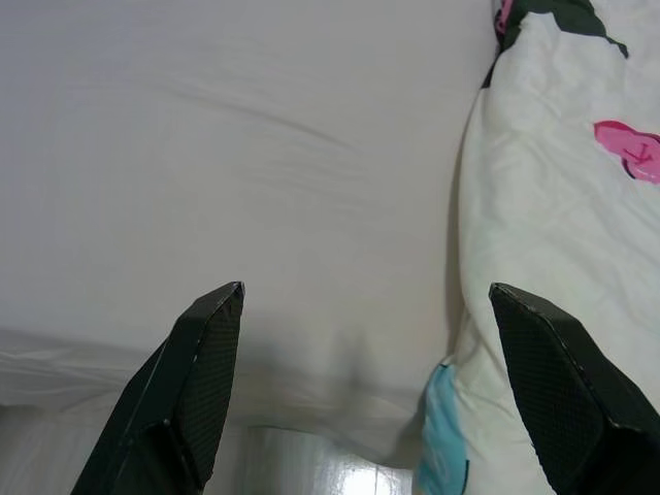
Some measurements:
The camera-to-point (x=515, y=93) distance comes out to 35.8 cm.
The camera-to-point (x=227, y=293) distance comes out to 10.5 cm.
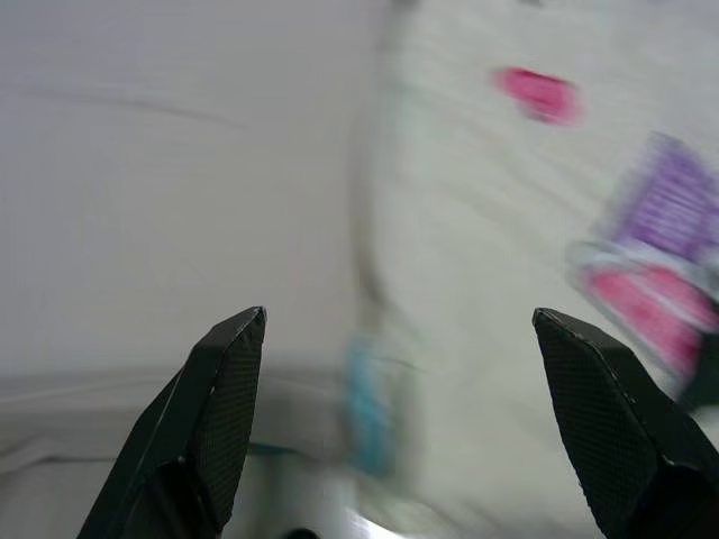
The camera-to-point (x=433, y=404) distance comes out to 24.3 cm.
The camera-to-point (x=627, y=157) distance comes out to 34.0 cm.
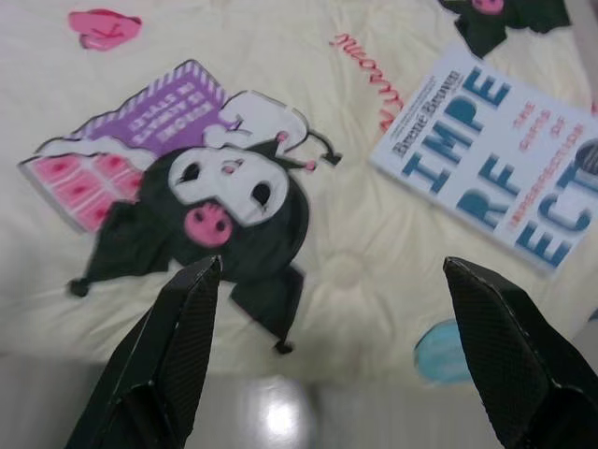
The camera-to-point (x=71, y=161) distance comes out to 33.5 cm.
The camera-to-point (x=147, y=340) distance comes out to 7.4 cm.
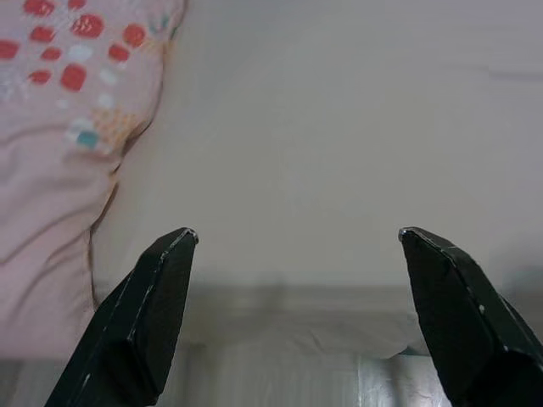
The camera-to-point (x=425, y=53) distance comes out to 41.8 cm.
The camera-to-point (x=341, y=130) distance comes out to 39.6 cm.
